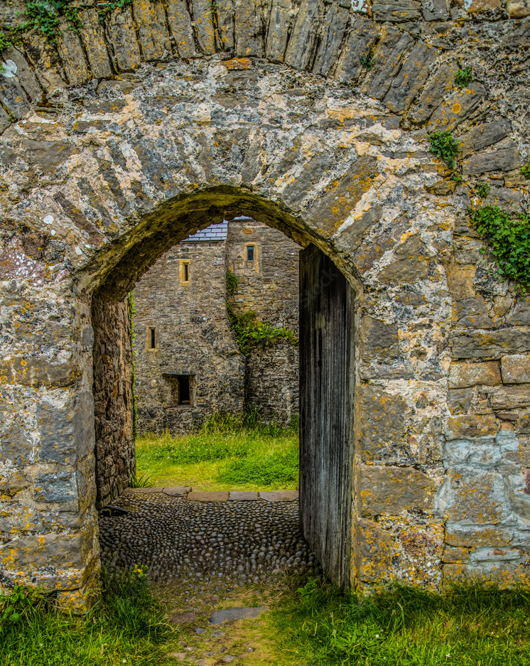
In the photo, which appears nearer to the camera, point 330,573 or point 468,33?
point 468,33

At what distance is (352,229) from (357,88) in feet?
2.74

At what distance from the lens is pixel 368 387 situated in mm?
2665

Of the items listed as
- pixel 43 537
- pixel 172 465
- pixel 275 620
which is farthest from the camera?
pixel 172 465

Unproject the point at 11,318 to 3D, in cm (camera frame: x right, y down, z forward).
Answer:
(-149, -8, 259)

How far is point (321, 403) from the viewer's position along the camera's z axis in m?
3.85

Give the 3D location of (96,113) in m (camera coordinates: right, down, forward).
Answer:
(-1.00, -1.29, 2.60)

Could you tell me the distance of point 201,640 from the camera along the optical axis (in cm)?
291

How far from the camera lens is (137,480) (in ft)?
21.0

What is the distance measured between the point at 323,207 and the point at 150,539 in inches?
143

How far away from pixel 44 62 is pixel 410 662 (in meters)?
3.86

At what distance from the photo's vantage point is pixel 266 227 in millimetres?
11764

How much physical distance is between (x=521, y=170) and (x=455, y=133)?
45 centimetres

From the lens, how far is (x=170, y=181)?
8.56ft

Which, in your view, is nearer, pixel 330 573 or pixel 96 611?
pixel 96 611

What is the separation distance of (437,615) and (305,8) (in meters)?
3.54

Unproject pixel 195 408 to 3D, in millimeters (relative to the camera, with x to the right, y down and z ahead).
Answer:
(-1759, 1911, 11176)

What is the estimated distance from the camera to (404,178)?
265 centimetres

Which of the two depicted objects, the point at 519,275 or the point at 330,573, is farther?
the point at 330,573

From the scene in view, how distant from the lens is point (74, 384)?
8.66 feet

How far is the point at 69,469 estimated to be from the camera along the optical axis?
260 cm

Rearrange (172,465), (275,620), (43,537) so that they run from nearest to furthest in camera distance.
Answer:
(43,537) < (275,620) < (172,465)

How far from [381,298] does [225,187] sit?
1.15 meters
